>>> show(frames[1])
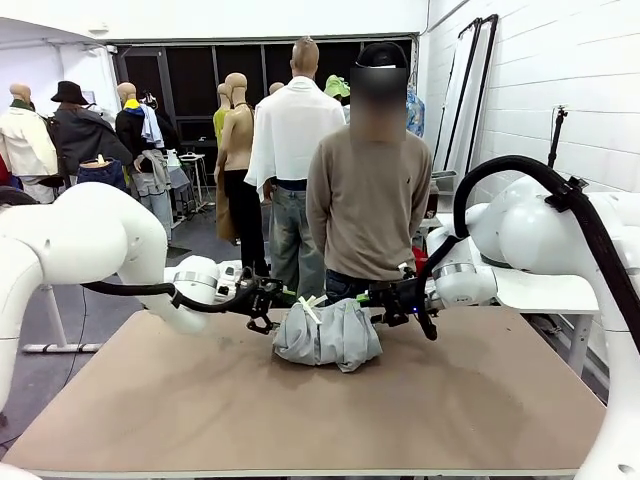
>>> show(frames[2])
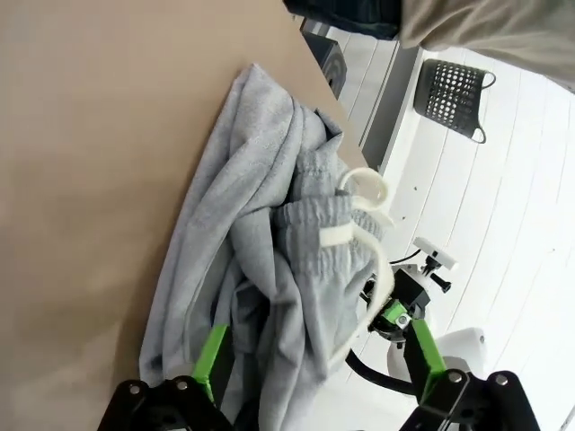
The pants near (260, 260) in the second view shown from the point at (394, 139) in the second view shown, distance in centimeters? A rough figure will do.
They're about 73 cm apart.
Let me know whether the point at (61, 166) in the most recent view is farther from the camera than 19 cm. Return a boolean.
False
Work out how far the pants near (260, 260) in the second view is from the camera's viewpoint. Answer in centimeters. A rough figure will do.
That's 15 cm.
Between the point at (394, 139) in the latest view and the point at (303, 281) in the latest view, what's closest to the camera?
The point at (303, 281) in the latest view is closer to the camera.
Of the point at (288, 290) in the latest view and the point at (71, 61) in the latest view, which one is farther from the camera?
The point at (288, 290) in the latest view is deeper.
